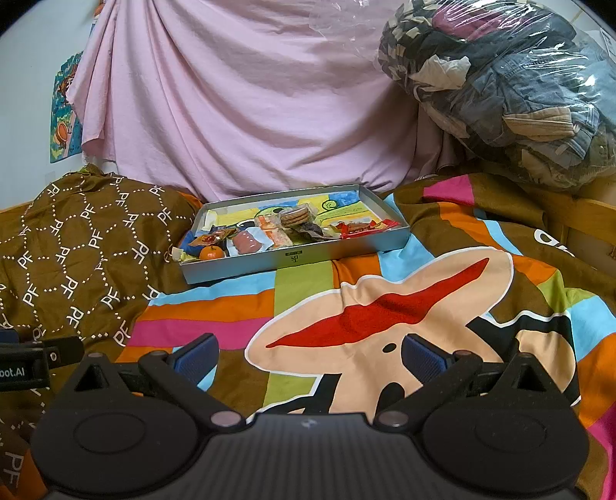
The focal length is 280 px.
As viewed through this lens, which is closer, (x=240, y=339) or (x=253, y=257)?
(x=240, y=339)

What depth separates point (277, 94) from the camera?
580 millimetres

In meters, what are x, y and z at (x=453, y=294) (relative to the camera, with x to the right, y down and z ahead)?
(0.159, 0.030, 0.290)

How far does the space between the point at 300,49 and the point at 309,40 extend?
0.134 feet

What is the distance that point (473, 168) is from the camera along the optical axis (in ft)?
1.855

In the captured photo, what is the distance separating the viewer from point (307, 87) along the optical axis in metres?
0.579

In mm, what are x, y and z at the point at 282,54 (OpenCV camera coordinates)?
(-65, -496, 532)

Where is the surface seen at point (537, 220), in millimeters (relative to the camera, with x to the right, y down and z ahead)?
(374, -77, 356)

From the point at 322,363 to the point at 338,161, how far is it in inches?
18.59

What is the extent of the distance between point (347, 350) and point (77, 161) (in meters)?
0.928

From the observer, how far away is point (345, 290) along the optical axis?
365 millimetres

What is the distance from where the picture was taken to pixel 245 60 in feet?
1.744

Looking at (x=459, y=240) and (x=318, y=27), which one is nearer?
(x=459, y=240)

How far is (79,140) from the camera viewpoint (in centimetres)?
60.1

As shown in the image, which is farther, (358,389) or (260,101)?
(260,101)

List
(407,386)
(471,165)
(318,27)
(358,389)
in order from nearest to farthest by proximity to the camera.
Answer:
(407,386) → (358,389) → (318,27) → (471,165)

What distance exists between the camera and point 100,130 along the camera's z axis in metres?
0.542

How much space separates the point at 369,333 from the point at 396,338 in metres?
0.039

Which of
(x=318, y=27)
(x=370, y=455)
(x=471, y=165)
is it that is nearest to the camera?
(x=370, y=455)

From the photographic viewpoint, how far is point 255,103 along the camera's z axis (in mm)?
574

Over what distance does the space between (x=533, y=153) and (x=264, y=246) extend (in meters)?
0.457

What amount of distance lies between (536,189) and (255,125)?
0.596m

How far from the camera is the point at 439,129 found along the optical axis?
581 mm
